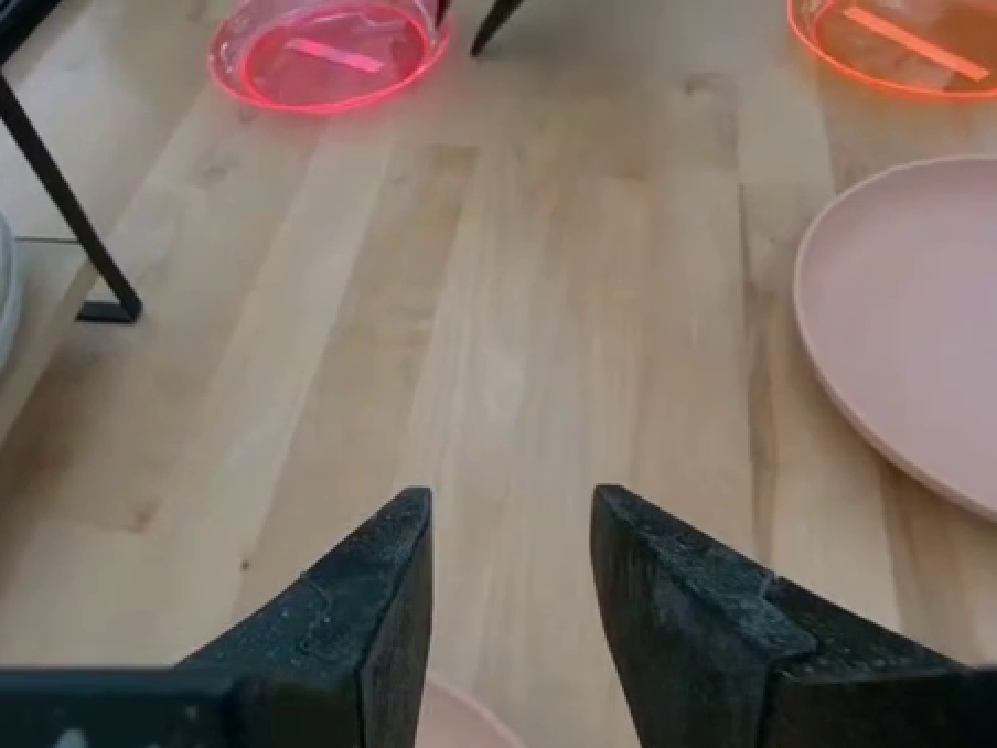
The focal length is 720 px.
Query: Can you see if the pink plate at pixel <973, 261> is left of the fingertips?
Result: Nope
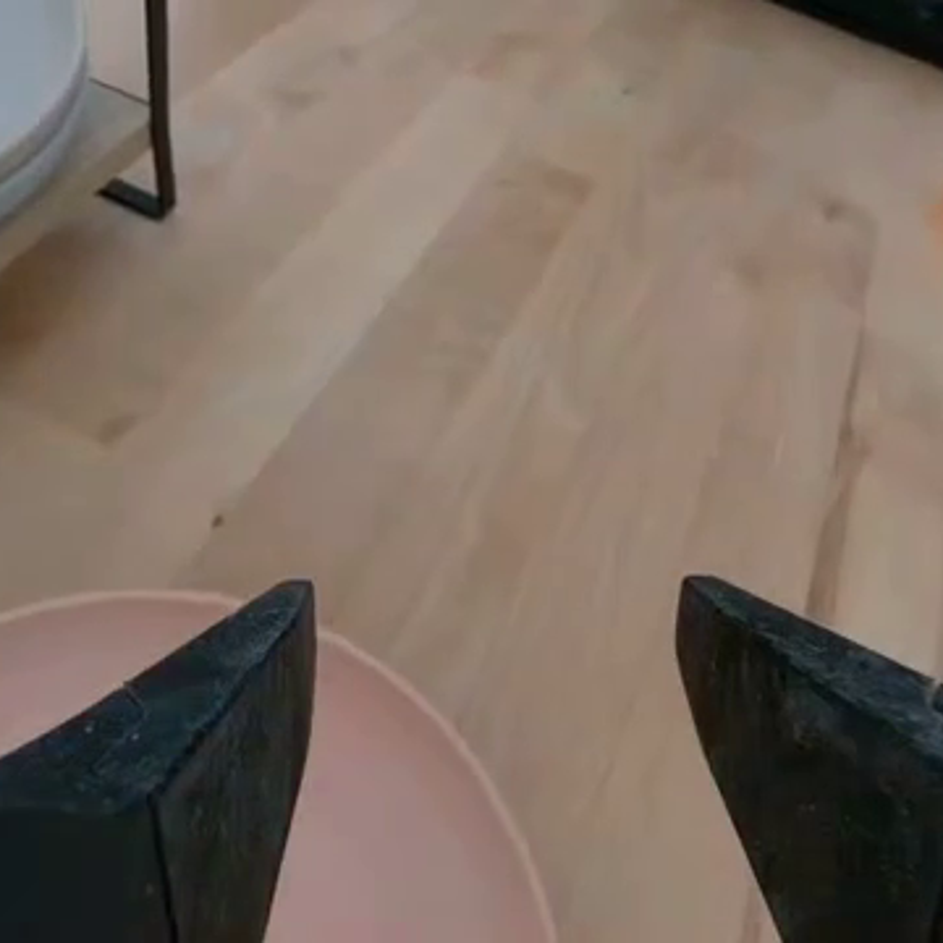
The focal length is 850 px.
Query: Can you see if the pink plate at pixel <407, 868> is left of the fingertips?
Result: Yep
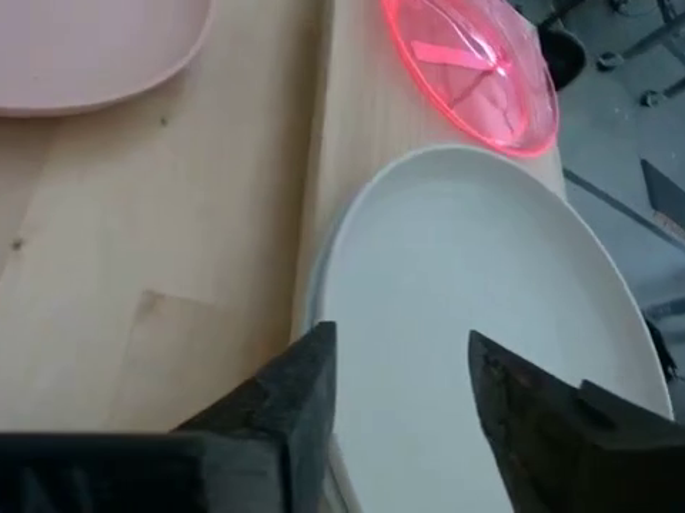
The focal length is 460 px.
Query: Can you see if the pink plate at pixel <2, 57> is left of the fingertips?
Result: Yep
